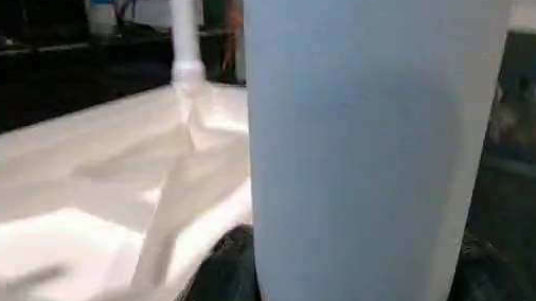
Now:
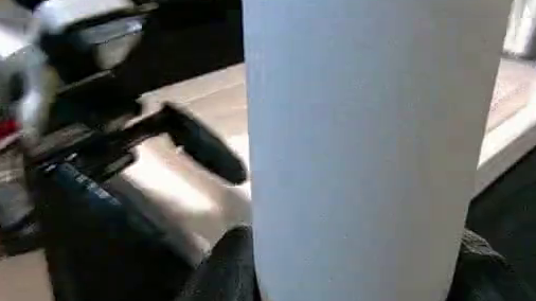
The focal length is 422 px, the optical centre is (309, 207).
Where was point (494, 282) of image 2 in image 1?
on the gripper
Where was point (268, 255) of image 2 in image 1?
moved
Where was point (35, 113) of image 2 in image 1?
out of view
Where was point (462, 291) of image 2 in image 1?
on the gripper
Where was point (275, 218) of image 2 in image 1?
moved
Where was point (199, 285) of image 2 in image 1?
on the gripper
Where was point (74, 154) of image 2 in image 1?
out of view
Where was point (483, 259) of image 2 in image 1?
on the gripper
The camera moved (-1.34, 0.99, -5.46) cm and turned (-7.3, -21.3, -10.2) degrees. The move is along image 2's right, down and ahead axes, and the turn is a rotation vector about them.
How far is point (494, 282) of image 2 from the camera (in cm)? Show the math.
Match in image 1: it moves with the camera, so can't triangulate
Depth: about 6.5 cm
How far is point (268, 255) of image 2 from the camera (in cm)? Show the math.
Match in image 1: it moved, so can't triangulate
Depth: about 6.6 cm
